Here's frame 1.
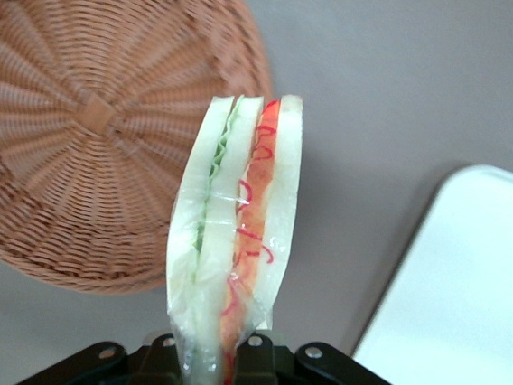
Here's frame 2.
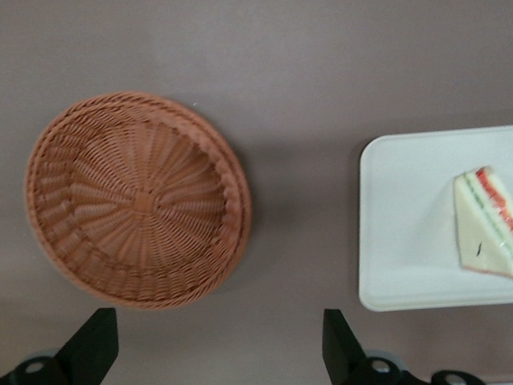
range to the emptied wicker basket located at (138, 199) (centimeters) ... 48.2
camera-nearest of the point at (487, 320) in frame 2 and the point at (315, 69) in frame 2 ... point at (315, 69) in frame 2
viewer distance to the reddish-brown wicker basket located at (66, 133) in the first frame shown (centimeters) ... 30.3
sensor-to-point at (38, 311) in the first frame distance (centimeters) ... 37.2
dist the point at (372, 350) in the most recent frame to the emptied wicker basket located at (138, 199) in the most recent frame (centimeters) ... 43.8
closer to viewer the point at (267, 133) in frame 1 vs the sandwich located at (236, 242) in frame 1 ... sandwich located at (236, 242) in frame 1
